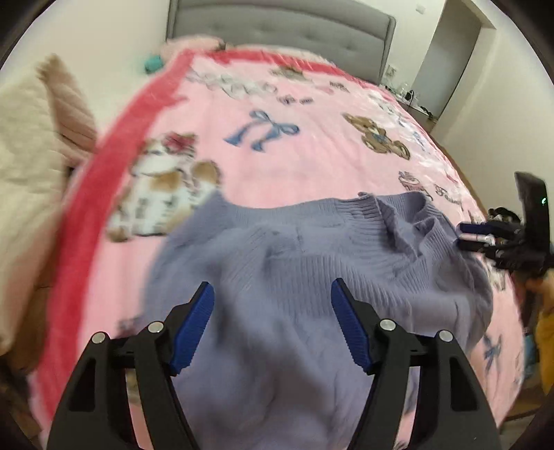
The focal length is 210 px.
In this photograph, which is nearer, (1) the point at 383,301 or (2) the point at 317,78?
(1) the point at 383,301

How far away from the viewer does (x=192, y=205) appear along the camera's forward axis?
0.923ft

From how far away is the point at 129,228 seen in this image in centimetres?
24.5

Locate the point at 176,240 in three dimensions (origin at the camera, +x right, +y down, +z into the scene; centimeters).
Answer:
(-11.5, 0.8, 23.1)

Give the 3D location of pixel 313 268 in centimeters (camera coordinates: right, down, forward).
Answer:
(3.3, 3.1, 18.4)

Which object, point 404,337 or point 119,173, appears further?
point 119,173

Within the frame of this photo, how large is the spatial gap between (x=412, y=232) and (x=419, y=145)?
58.4cm

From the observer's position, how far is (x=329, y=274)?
181 millimetres

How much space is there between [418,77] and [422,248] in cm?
379.9

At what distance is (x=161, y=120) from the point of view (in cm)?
39.0

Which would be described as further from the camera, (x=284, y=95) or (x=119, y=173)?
(x=284, y=95)

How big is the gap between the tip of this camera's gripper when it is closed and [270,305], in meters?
0.049

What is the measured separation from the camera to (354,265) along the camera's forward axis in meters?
0.192

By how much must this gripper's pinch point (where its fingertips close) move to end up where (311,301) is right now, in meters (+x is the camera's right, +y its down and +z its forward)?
(0.031, 0.024, 0.044)

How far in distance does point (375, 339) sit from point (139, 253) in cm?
26.5

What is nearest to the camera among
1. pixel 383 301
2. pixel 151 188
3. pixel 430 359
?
pixel 430 359

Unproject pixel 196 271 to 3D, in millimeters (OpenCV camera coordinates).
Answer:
(-79, 39, 202)

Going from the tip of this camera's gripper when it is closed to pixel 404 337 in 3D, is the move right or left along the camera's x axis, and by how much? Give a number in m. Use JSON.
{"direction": "right", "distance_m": 0.048}

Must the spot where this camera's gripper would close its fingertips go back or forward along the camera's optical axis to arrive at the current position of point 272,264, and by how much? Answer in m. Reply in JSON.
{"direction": "forward", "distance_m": 0.062}

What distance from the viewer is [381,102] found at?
77.6 cm

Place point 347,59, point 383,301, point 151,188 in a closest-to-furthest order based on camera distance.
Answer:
point 383,301 < point 151,188 < point 347,59

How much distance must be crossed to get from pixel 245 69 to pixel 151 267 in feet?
2.826

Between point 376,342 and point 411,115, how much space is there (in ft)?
5.987

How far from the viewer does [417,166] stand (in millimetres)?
487

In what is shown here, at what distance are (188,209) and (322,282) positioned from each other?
0.201 metres

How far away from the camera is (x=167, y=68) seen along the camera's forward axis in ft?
1.939

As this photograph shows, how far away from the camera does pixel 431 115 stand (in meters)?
2.482
